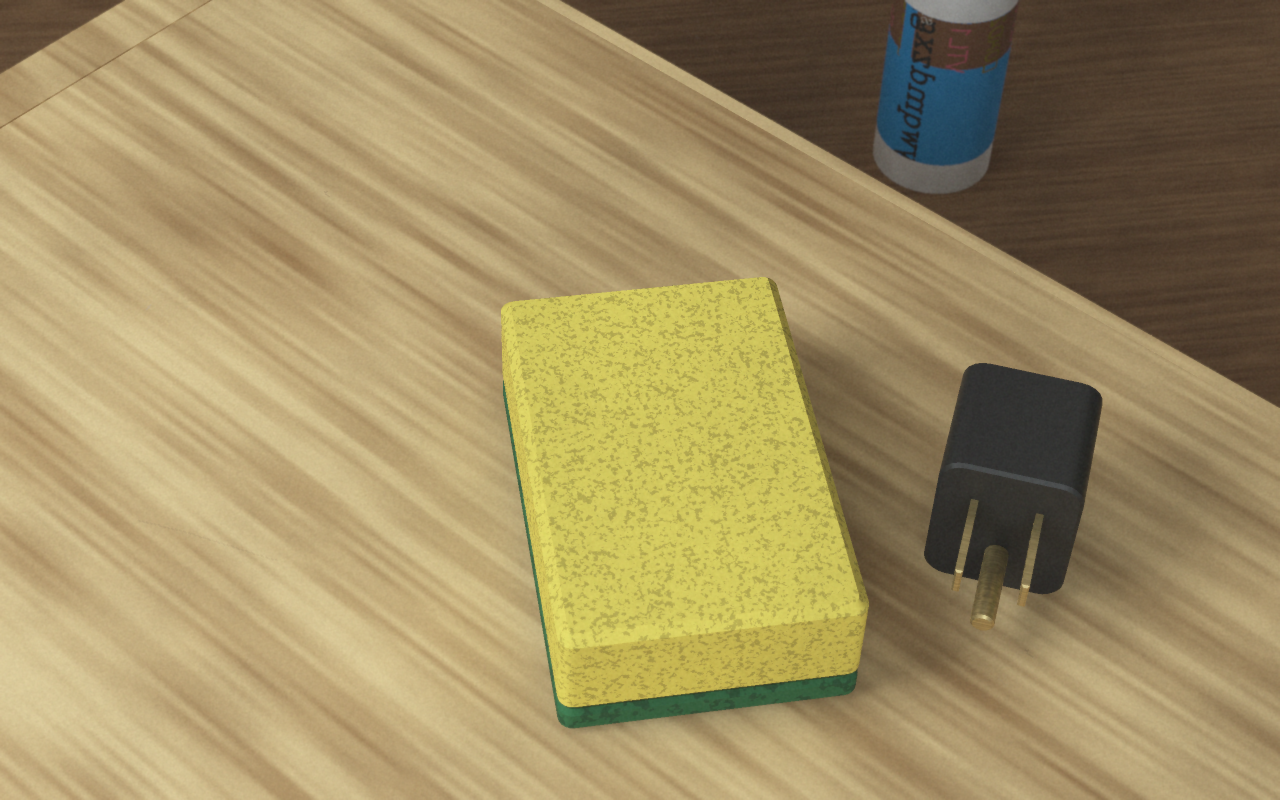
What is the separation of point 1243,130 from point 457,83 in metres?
0.48

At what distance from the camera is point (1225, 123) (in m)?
0.94

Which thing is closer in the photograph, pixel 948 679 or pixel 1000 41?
pixel 948 679

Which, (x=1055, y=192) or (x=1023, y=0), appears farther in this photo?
(x=1023, y=0)

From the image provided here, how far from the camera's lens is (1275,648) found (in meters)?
0.45

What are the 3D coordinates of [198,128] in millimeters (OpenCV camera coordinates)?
(-106, -65, 544)

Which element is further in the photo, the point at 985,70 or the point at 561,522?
the point at 985,70

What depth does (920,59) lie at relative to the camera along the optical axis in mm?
863

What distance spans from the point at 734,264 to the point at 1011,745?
139 millimetres

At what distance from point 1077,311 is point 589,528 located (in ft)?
0.47

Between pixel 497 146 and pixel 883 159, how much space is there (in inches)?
15.54

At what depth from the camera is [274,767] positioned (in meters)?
0.42

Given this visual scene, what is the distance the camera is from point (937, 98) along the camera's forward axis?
2.864 ft

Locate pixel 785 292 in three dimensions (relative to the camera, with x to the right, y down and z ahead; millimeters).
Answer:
(33, -24, 511)

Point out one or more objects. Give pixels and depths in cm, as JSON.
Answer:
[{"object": "sponge", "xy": [677, 504], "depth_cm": 43.1}]

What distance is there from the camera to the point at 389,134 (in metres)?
0.54

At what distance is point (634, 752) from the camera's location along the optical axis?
1.401 feet

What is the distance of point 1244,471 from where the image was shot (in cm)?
47.9
